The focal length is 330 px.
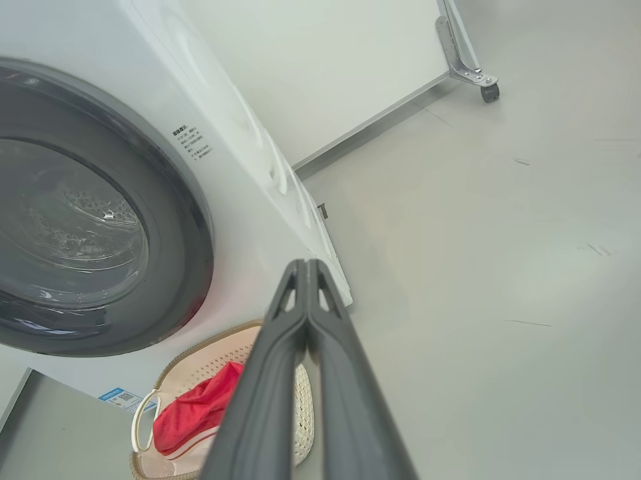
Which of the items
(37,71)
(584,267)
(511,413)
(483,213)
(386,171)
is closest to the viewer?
(37,71)

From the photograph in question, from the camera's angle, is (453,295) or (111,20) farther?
(453,295)

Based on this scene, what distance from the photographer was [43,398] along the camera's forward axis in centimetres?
106.1

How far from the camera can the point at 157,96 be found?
15.35 inches

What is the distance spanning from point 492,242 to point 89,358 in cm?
80.5

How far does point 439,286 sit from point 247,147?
42.5 centimetres

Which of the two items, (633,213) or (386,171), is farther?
(386,171)

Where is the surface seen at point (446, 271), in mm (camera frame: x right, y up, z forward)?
(238, -61, 637)

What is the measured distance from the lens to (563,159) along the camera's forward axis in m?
0.688

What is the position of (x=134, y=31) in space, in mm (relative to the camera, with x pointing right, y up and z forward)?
(-206, 233, 356)

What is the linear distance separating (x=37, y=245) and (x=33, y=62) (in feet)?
0.926

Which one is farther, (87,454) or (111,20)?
(87,454)

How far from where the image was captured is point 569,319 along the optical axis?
0.473m

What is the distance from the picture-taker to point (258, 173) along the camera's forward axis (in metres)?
0.498

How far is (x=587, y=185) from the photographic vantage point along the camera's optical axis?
2.025ft

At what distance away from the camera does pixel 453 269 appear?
25.01 inches

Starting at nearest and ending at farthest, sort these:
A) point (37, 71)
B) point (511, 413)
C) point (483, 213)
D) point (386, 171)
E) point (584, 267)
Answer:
point (37, 71) → point (511, 413) → point (584, 267) → point (483, 213) → point (386, 171)

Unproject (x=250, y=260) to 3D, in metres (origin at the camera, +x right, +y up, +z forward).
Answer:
(-0.118, -0.034, 0.537)

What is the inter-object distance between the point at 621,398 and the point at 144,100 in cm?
67.2

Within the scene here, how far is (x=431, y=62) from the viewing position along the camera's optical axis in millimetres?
1032

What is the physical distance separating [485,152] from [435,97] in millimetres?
432

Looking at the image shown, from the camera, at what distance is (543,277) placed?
53.7 cm

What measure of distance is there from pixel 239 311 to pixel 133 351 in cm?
20.2
